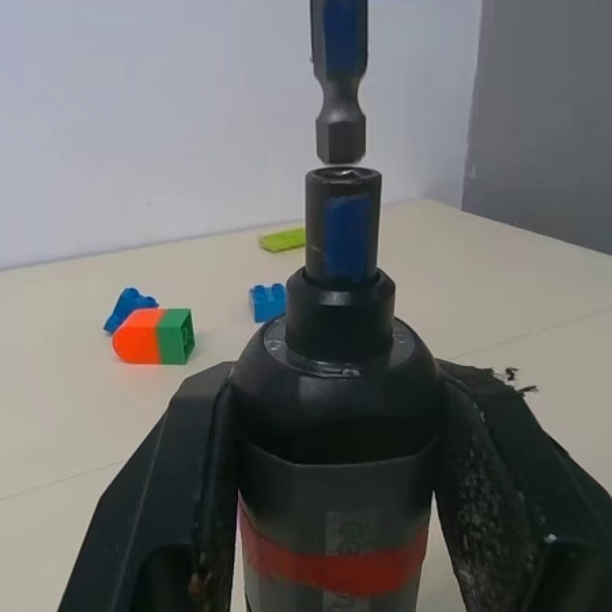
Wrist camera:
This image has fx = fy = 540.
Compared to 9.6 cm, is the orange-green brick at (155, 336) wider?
nope
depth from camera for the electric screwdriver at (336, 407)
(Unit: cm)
7.4 cm
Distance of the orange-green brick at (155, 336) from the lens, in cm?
36.9 cm
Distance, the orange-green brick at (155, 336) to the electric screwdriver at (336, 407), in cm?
31.0 cm
